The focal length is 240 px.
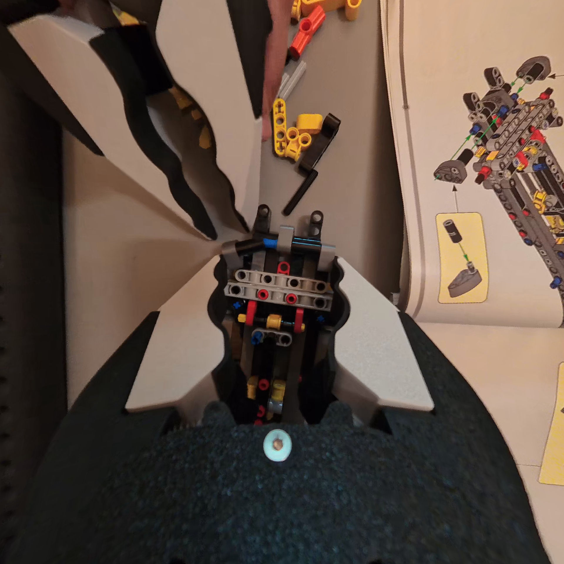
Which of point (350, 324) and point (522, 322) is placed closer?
point (350, 324)

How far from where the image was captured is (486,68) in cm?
12.8

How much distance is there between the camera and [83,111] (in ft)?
0.296

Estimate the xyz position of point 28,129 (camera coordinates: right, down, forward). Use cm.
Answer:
(-15.6, -9.4, 14.6)

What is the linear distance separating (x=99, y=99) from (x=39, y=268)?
0.439 feet

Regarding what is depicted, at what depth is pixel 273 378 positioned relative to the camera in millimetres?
145

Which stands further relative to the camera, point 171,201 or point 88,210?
point 88,210

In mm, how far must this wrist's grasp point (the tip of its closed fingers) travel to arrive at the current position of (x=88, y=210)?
139

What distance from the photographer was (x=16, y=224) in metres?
0.151

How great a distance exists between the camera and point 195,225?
5.30 inches

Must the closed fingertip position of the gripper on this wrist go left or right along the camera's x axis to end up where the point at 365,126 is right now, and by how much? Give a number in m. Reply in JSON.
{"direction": "right", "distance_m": 0.051}

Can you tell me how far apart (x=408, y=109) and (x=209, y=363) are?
160mm

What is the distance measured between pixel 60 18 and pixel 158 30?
0.104 feet

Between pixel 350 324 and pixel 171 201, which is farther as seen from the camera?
pixel 171 201

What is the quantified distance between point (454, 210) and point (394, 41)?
0.328 feet

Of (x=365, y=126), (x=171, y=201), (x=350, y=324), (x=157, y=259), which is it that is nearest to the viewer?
(x=350, y=324)

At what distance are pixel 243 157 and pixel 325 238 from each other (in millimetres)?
70

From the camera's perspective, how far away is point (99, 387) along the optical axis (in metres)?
0.065

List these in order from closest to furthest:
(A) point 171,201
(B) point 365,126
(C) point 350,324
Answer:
1. (C) point 350,324
2. (A) point 171,201
3. (B) point 365,126

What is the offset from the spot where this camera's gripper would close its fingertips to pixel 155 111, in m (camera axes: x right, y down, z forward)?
(-0.081, -0.095, 0.001)

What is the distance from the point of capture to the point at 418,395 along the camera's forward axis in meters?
0.063

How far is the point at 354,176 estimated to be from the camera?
147mm

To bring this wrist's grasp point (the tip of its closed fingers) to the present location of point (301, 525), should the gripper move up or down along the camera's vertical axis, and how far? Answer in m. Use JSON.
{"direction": "down", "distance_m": 0.056}

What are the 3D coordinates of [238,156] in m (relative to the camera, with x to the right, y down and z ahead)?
(-0.019, -0.056, 0.106)

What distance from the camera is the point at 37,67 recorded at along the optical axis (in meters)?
0.080

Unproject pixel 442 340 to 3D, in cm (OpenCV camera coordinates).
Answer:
(10.1, 3.7, 14.9)

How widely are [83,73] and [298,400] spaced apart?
0.593 feet
